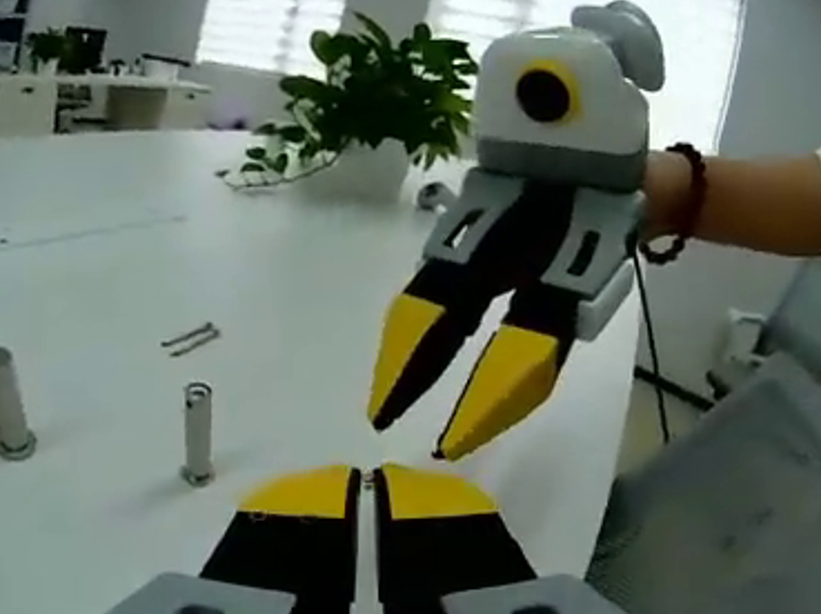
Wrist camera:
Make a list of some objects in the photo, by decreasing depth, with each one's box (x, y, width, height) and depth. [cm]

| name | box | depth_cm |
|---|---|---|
| green potted plant | [240, 11, 238, 189] | 82.1 |
| silver metal cylinder | [182, 383, 32, 104] | 22.8 |

